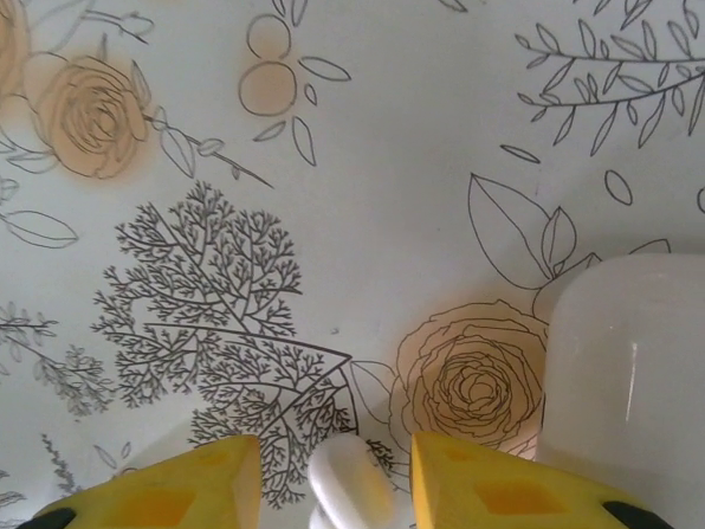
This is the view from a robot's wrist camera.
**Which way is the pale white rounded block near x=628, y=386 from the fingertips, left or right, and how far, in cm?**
5.5 cm right

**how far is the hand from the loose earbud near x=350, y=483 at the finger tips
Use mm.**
about 10 mm

